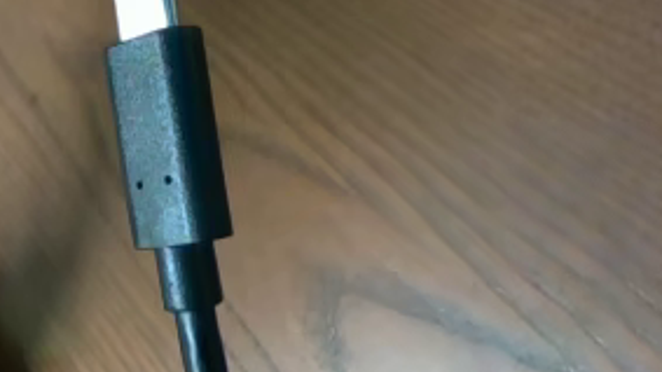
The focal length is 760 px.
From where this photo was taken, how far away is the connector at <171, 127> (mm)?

Roughly 87 millimetres from the viewpoint.

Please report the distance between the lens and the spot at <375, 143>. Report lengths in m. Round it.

0.32 metres or so.

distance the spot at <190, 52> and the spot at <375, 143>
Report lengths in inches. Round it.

9 inches

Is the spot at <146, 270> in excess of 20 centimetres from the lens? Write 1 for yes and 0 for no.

1

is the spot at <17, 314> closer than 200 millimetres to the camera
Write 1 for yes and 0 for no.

0

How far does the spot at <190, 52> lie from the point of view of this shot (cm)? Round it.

9 centimetres, roughly.

